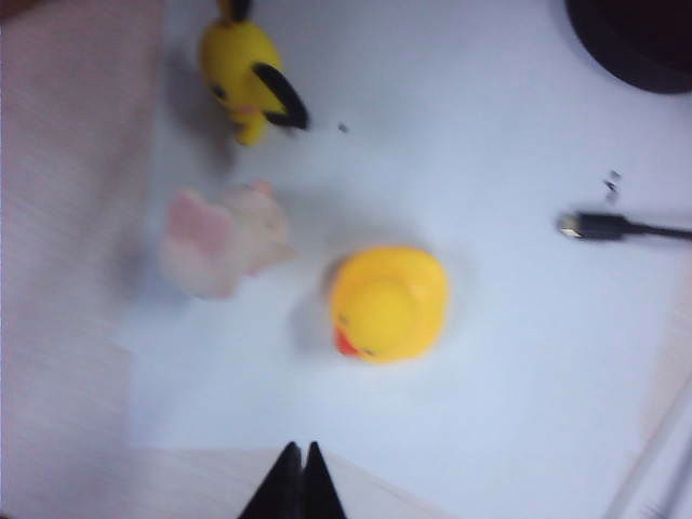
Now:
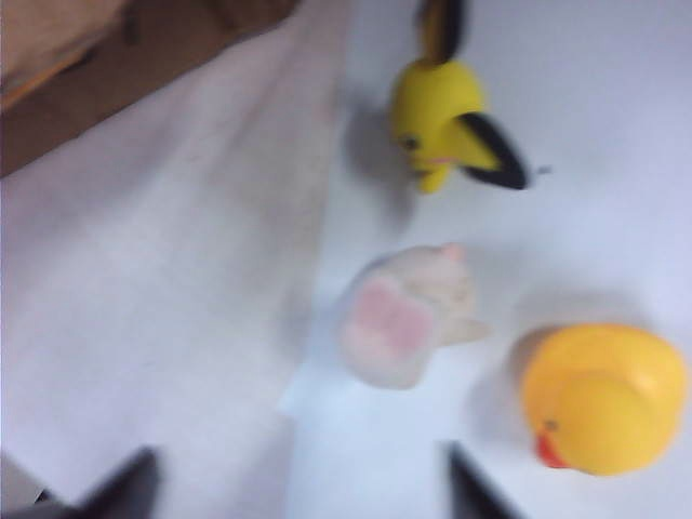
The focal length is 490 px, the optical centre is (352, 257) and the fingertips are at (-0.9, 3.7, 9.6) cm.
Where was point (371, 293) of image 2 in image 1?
[179, 206]
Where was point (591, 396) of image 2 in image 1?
[373, 294]
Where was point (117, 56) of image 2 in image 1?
out of view
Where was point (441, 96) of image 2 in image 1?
[238, 51]
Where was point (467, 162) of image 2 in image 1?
[264, 108]
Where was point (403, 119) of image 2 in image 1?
[209, 72]
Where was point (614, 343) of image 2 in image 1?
[393, 256]
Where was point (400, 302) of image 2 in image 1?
[203, 211]
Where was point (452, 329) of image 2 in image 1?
[264, 250]
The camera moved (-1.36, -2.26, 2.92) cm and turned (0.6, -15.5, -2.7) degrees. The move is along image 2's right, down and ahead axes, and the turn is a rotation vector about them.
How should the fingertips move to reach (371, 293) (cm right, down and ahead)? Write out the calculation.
In image 1: (179, 206)
Lens distortion: small
Corrected for the turn = (179, 206) rotated by (-0.6, 15.5, 2.7) degrees = (321, 209)
Shift in y = 209 - 293 = -84 px
Pixels from centre = 209 - 257 = -48 px
Depth = (focal length * move down - pixels from centre * move ahead) / shift = (490 * (-2.26) - (-48) * 2.92) / (-84) = (-1107.4 - (-140.16)) / (-84) = -967.24 / (-84) = 11.5 cm
Right of the camera = (x - centre x) * depth / focal length = (371 - 352) * 11.5 / 490 = 0.4 cm
Down from the camera = (y - centre y) * depth / focal length = (293 - 257) * 11.5 / 490 = 0.8 cm
Offset = (right, down, depth) - fingertips = (0.4, 0.8, 11.5) - (-0.9, 3.7, 9.6) = (1.3, -2.9, 1.9) cm
If I closed now, would that point be between the fingertips? no
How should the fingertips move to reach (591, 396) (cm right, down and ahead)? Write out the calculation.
In image 1: (373, 294)
Lens distortion: small
Corrected for the turn = (373, 294) rotated by (-0.6, 15.5, 2.7) degrees = (509, 305)
Shift in y = 305 - 396 = -91 px
Pixels from centre = 305 - 257 = 48 px
Depth = (focal length * move down - pixels from centre * move ahead) / shift = (490 * (-2.26) - 48 * 2.92) / (-91) = (-1107.4 - 140.16) / (-91) = -1247.56 / (-91) = 13.7 cm
Right of the camera = (x - centre x) * depth / focal length = (591 - 352) * 13.7 / 490 = 6.7 cm
Down from the camera = (y - centre y) * depth / focal length = (396 - 257) * 13.7 / 490 = 3.9 cm
Offset = (right, down, depth) - fingertips = (6.7, 3.9, 13.7) - (-0.9, 3.7, 9.6) = (7.6, 0.2, 4.1) cm
If I closed now, would that point be between the fingertips? no
